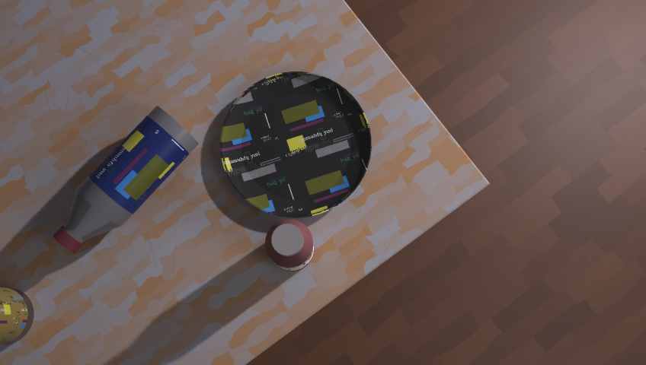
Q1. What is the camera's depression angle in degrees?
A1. 79 degrees.

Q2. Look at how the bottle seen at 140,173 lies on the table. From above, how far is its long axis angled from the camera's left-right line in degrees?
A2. 49 degrees.

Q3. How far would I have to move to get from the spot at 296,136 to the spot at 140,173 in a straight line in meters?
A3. 0.177m.

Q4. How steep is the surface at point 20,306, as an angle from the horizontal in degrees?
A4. 90 degrees.

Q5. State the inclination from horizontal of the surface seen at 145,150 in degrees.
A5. 9 degrees.

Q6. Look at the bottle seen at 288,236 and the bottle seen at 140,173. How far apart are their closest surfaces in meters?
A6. 0.128m.

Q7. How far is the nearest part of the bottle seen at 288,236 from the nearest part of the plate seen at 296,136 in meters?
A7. 0.010m.

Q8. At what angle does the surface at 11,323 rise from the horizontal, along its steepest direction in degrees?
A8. 90 degrees.

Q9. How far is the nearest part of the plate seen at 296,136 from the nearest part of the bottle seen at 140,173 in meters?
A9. 0.024m.

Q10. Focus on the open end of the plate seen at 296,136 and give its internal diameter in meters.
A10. 0.167m.

